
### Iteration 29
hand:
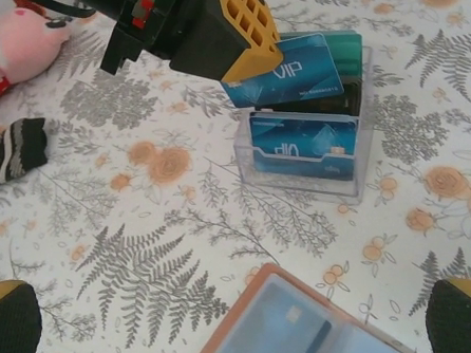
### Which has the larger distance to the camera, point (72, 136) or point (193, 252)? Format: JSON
{"value": "point (72, 136)"}

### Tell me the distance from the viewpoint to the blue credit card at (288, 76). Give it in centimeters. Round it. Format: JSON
{"value_cm": 28}

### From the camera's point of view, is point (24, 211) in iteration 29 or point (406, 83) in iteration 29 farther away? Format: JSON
{"value": "point (24, 211) in iteration 29"}


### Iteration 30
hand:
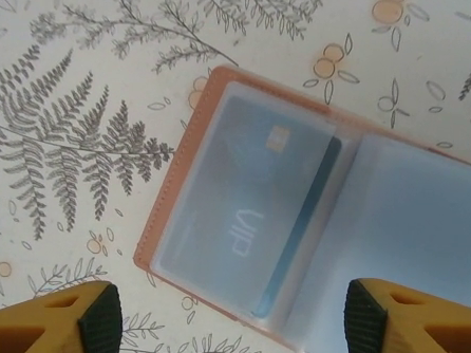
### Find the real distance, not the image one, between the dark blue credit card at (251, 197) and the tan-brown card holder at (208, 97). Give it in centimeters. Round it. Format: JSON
{"value_cm": 5}

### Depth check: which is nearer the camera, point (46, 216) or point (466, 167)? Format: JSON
{"value": "point (466, 167)"}

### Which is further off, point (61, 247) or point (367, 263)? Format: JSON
{"value": "point (61, 247)"}

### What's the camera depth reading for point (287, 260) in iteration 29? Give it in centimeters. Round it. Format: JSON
{"value_cm": 34}

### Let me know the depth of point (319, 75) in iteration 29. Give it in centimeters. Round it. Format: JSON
{"value_cm": 27}

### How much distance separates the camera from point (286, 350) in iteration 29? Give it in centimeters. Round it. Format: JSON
{"value_cm": 30}

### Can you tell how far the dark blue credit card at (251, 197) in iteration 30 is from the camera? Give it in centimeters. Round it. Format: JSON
{"value_cm": 19}

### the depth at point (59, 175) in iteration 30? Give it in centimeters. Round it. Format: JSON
{"value_cm": 22}

